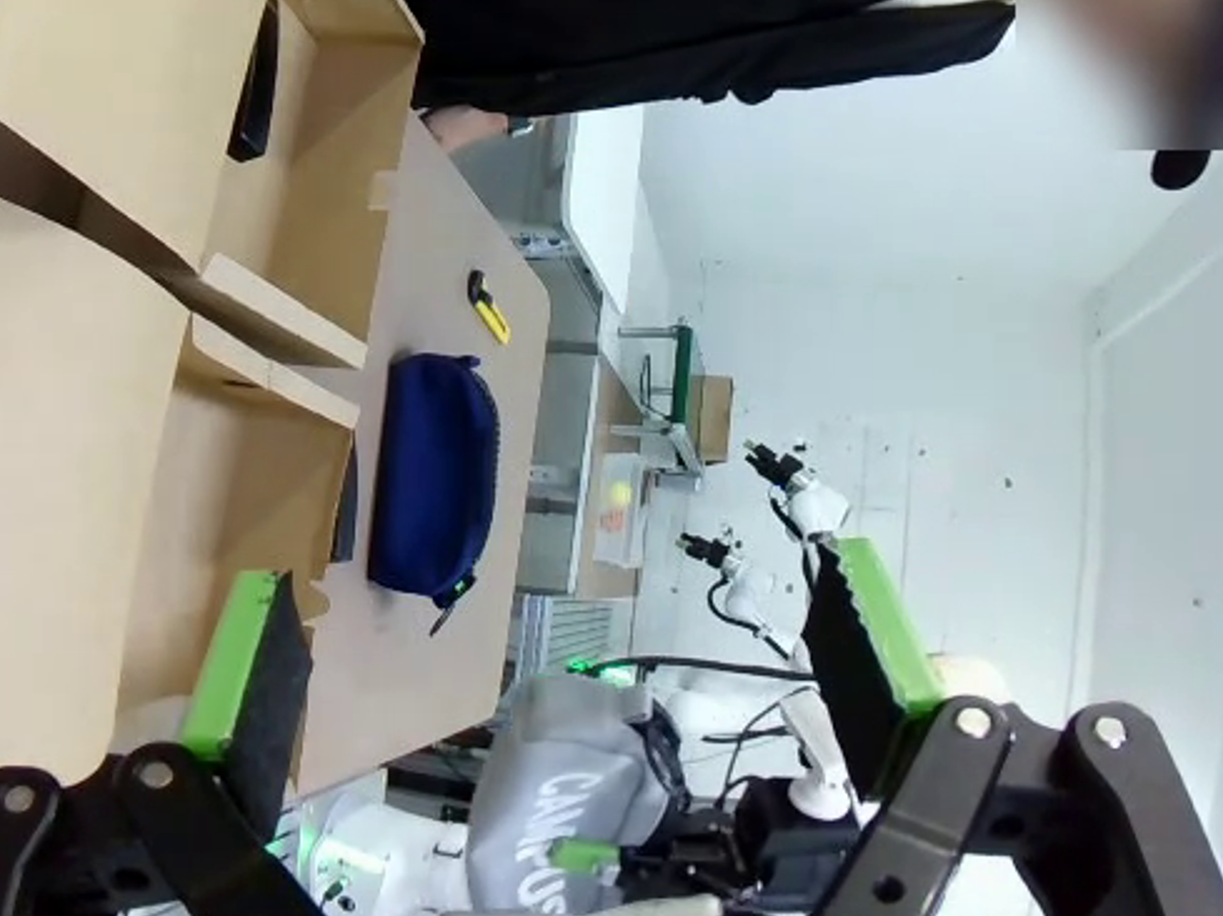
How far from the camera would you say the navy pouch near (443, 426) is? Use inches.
32.5 in
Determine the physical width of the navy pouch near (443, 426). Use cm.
10.8 cm
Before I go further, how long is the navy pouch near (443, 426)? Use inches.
8.4 in
